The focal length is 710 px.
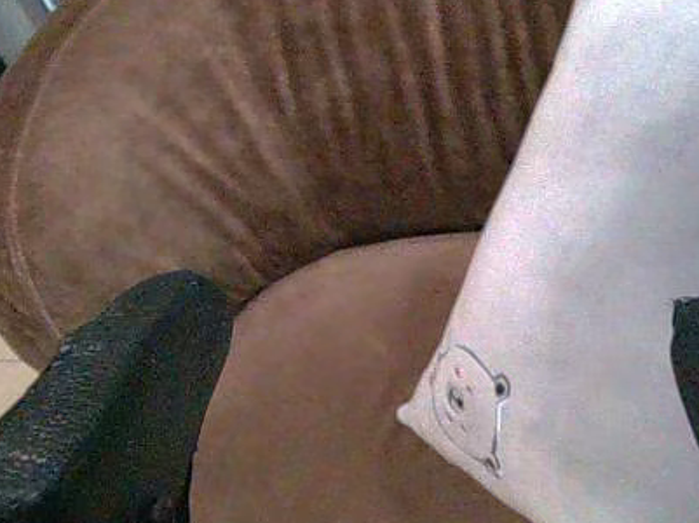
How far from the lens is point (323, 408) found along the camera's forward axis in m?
0.60

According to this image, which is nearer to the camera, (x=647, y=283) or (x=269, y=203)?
(x=647, y=283)

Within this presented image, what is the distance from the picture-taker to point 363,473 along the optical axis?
0.54 meters

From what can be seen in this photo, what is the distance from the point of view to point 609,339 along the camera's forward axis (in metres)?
0.38

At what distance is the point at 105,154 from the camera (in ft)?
2.06

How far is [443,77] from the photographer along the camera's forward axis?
66.2cm

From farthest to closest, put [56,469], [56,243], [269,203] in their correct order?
1. [269,203]
2. [56,243]
3. [56,469]

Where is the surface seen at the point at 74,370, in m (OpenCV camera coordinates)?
(-0.027, 0.011, 0.072)

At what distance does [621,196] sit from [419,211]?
0.37 meters

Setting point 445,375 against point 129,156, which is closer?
point 445,375

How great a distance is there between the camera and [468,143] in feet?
2.25

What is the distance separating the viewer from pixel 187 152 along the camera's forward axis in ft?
2.19

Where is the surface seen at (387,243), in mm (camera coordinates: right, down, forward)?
(42, -20, 759)

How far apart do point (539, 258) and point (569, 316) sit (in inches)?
1.59

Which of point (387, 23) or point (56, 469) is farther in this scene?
point (387, 23)

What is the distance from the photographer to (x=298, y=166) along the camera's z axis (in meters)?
0.71

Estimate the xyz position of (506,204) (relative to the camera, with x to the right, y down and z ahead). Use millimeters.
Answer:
(104, -38, 464)

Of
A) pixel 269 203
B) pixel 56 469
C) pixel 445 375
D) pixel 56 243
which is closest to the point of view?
pixel 56 469

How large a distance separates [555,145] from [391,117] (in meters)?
0.28

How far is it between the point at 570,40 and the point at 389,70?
245 mm

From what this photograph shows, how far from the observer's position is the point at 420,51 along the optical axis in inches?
25.86

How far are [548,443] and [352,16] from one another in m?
0.43

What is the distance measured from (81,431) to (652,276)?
354mm
